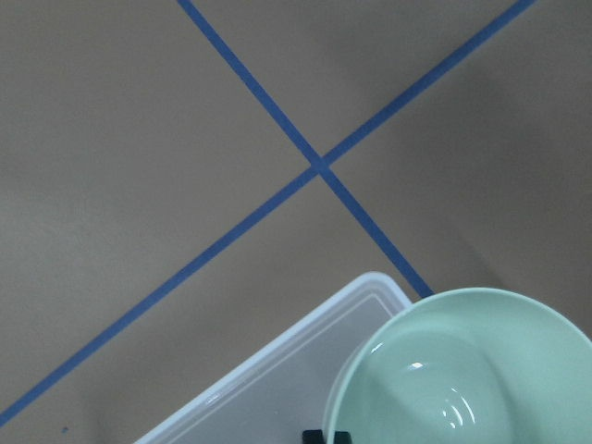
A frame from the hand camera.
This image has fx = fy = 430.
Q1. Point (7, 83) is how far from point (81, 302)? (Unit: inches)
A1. about 9.1 inches

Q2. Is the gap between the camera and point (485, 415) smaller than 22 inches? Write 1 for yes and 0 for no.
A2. 1

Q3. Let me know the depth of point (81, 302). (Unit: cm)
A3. about 38.4 centimeters

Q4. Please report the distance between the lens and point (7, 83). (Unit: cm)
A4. about 42.3 centimeters

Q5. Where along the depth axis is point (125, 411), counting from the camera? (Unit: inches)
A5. about 14.4 inches

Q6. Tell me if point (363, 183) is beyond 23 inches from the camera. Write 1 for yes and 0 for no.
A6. 0

